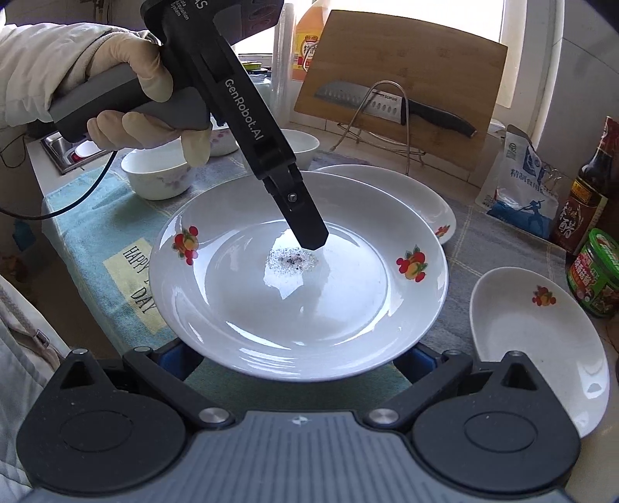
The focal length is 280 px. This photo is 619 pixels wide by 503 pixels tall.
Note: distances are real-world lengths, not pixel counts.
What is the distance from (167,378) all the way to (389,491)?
61 mm

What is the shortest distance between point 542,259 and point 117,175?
65.1 cm

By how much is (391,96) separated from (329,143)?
0.563 ft

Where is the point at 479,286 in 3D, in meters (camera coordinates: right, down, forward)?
(0.156, 0.018, 0.214)

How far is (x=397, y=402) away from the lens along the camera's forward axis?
2.42 inches

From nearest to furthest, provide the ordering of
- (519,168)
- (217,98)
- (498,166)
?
(217,98), (519,168), (498,166)

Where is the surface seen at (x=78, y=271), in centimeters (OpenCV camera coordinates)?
(-22.6, 0.6, 23.8)

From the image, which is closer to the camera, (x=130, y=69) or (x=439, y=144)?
(x=130, y=69)

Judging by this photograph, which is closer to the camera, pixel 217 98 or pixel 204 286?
pixel 217 98

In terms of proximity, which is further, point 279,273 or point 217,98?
point 279,273

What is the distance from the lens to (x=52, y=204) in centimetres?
33.2

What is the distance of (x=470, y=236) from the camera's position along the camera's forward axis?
324 mm

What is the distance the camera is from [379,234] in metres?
0.188

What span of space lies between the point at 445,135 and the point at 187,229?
403 millimetres

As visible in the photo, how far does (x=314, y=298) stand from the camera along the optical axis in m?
0.161

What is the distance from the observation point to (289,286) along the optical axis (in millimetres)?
167

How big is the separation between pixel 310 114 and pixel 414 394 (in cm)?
54.7

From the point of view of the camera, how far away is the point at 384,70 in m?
0.402

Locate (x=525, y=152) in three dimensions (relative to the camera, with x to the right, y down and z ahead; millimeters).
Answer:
(352, -174, 320)

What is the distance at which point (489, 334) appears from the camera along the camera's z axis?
214 millimetres

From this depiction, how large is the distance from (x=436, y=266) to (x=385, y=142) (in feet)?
1.515

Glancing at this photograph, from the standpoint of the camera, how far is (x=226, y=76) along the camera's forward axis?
107 millimetres

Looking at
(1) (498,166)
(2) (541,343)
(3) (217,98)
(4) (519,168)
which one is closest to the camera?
(3) (217,98)
